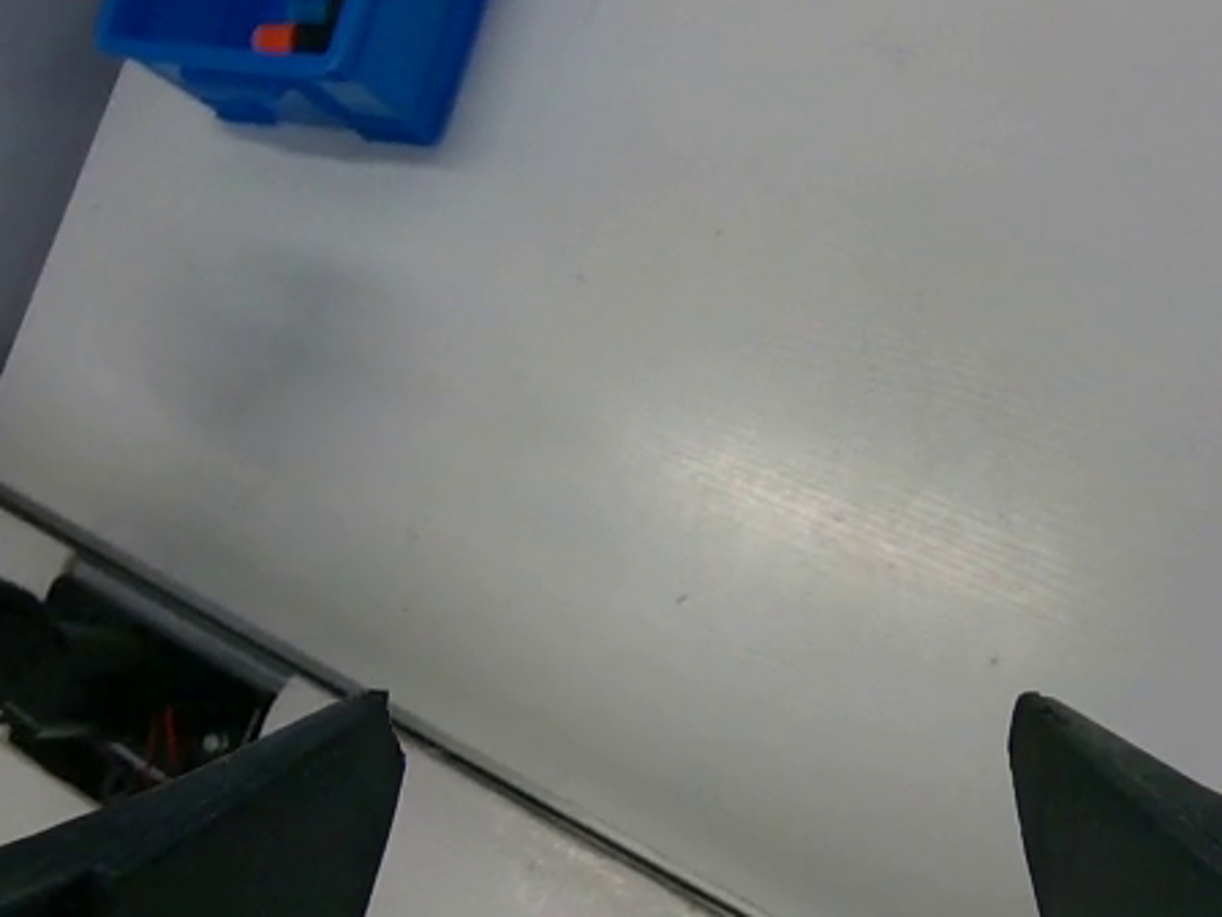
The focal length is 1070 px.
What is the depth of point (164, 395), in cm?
65.7
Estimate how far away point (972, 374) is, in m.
0.456
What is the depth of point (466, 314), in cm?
57.1
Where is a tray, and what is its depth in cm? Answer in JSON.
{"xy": [423, 50], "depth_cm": 56.5}
